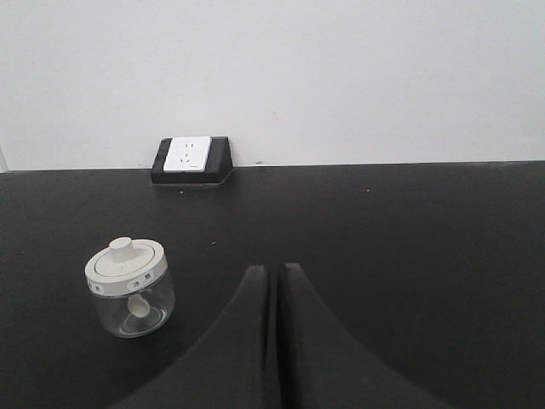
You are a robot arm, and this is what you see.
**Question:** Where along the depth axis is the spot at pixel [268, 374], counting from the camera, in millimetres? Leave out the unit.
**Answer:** 386

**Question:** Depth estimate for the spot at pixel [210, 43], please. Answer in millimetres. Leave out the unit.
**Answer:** 798

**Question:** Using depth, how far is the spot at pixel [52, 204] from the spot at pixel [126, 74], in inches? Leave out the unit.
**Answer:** 11.5

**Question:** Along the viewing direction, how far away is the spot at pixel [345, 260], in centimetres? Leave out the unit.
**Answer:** 54.5

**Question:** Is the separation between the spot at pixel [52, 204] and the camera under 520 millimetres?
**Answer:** no

